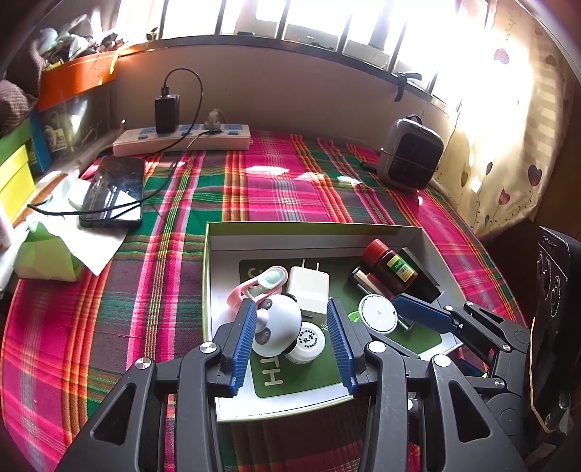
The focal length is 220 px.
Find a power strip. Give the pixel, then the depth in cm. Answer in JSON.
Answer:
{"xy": [181, 139], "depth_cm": 30.4}

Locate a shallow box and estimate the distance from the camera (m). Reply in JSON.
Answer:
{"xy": [275, 232], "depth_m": 0.195}

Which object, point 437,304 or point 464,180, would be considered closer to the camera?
point 437,304

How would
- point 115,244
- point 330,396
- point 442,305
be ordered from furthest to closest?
point 442,305, point 115,244, point 330,396

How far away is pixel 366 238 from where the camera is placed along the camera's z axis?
0.226m

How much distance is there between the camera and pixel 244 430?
0.106 metres

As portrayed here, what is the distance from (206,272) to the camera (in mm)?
153

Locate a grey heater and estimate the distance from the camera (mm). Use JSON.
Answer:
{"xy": [410, 157], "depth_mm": 335}

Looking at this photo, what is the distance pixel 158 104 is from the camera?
26.5cm

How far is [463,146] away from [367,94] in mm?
330

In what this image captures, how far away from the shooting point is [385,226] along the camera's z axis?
0.728 ft

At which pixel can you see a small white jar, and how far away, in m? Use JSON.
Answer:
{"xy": [309, 343], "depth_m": 0.138}

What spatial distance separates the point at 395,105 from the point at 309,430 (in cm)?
64.1

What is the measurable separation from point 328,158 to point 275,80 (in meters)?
0.223

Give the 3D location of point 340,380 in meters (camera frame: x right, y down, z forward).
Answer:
(0.037, 0.098, 0.139)

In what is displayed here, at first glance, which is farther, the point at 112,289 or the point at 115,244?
the point at 115,244

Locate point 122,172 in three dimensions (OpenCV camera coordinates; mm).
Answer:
(-224, -99, 225)

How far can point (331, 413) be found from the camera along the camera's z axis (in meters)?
0.123

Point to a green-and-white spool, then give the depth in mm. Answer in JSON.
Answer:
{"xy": [377, 314], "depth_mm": 149}

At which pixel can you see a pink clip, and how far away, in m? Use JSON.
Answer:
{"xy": [258, 286], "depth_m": 0.158}

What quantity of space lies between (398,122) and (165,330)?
0.434 meters

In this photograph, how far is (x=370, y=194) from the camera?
340 mm

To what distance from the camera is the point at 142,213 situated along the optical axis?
7.85 inches
